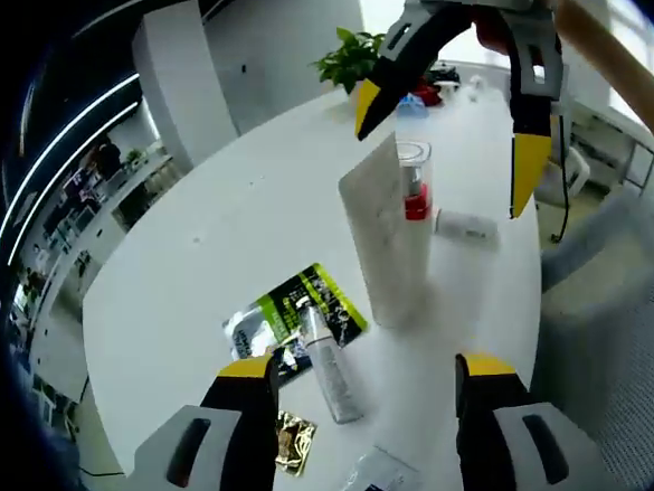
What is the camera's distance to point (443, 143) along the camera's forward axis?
491 mm

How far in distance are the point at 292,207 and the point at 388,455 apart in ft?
1.323

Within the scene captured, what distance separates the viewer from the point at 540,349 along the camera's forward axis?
0.519 feet

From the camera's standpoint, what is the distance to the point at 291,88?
7.386ft

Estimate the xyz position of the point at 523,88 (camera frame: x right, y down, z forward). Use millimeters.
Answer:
(96, -85, 69)

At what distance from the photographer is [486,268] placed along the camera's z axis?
0.241 meters

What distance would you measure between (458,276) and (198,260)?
0.434 meters

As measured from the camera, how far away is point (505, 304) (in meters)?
0.202

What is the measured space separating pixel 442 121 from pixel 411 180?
2.127 ft

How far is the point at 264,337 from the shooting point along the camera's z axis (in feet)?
0.856

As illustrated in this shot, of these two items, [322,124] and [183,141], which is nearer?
[322,124]

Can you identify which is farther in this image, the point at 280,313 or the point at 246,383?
the point at 280,313

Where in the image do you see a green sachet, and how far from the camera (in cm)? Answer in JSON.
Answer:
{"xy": [295, 317], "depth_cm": 27.0}

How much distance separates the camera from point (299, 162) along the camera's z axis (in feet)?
1.890

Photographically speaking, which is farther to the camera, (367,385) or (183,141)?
(183,141)

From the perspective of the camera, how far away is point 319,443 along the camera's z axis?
16.5cm

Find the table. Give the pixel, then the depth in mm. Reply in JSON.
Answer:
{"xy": [202, 262], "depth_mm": 399}

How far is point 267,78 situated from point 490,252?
292.4 cm

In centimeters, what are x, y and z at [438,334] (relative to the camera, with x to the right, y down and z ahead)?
(11.2, 9.1, 20.9)
